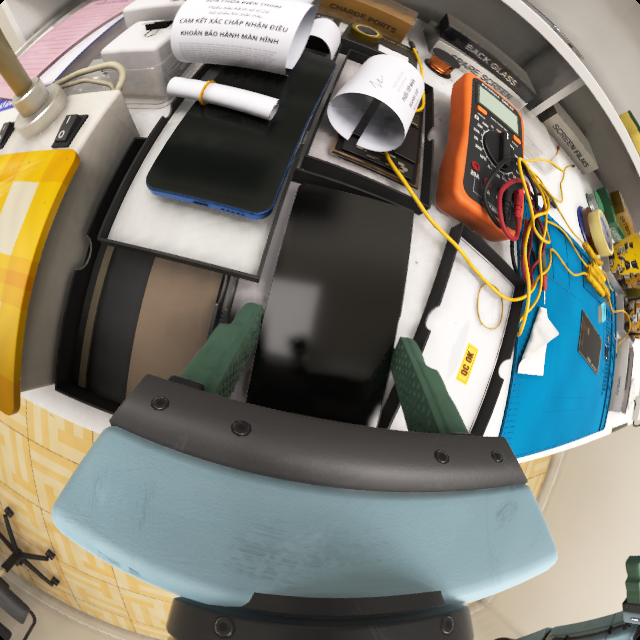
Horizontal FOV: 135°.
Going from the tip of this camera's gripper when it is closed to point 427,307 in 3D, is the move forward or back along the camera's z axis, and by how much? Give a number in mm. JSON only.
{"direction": "forward", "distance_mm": 36}

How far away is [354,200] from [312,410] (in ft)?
0.428

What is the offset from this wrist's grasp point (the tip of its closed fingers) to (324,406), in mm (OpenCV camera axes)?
(-3, 40, -6)

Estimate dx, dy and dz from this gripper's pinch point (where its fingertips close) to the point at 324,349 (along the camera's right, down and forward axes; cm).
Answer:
(-0.3, 0.7, -0.2)

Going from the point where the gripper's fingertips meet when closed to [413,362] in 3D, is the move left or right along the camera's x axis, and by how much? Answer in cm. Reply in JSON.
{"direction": "right", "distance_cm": 4.1}

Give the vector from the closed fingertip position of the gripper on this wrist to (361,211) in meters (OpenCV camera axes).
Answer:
(0.021, -0.077, 0.008)

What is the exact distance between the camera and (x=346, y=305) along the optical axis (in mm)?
153

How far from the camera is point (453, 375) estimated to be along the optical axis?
19.3cm

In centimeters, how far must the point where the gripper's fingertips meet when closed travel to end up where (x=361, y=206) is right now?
8.4

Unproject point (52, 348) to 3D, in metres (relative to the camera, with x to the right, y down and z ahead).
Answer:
(-0.161, 0.017, 0.105)

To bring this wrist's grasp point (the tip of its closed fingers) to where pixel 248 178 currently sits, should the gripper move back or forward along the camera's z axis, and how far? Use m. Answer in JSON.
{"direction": "back", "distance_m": 0.029}

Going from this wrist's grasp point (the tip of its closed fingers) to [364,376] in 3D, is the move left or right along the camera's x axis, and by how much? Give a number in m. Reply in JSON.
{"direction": "right", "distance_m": 0.020}

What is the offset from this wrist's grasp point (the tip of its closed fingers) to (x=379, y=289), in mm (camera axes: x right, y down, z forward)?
(30, -27, 3)

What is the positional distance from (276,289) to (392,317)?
69 mm

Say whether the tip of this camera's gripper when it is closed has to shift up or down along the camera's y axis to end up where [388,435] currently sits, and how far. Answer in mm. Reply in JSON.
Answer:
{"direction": "down", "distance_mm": 21}

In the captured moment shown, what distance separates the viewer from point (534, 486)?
4.227ft

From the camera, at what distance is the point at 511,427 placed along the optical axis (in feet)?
0.690

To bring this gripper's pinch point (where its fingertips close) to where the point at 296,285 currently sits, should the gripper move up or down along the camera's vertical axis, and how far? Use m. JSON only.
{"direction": "up", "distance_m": 0.029}

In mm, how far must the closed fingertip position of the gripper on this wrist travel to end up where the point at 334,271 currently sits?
37

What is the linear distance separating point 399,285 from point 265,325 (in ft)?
0.269
